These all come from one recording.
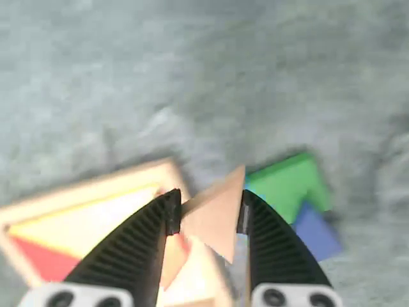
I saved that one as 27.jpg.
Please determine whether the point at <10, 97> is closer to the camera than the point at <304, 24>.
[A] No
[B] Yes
[A]

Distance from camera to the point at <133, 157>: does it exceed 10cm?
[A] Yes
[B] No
[A]

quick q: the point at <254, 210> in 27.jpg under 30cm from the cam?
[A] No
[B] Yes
[B]

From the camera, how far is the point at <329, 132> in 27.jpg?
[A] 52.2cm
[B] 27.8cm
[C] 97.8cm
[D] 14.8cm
[D]

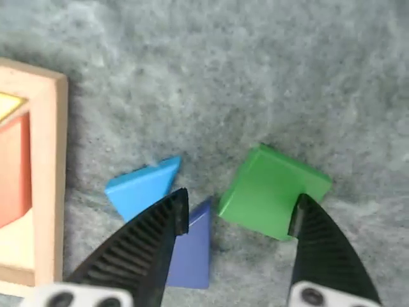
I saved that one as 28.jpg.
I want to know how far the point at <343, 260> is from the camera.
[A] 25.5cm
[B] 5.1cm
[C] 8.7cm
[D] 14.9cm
[C]

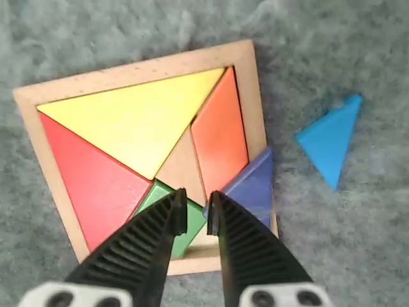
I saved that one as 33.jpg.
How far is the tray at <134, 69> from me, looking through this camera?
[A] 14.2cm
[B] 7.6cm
[A]

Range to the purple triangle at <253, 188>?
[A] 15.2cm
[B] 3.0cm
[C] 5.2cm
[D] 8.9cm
[A]

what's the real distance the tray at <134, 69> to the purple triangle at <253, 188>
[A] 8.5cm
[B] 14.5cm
[A]

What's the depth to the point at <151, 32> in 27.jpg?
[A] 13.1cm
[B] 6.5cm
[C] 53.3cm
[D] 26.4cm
[A]

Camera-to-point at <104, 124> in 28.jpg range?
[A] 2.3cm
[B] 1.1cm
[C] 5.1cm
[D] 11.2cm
[D]

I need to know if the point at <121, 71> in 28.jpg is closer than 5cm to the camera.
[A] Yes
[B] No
[B]

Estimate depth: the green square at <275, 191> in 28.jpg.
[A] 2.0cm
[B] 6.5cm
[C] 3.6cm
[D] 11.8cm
[D]

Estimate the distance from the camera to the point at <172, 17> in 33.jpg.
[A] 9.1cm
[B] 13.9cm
[B]

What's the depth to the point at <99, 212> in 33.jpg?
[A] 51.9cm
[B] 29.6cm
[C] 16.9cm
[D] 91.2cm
[C]

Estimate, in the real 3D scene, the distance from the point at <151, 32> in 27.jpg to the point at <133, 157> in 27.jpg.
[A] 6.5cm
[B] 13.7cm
[A]

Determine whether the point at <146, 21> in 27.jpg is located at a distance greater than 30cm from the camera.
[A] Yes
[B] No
[B]

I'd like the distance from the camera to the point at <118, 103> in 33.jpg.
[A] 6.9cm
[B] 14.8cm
[B]

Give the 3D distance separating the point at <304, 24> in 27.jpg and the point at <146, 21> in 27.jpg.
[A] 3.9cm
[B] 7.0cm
[B]

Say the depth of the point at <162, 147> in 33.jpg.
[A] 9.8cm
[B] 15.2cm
[B]

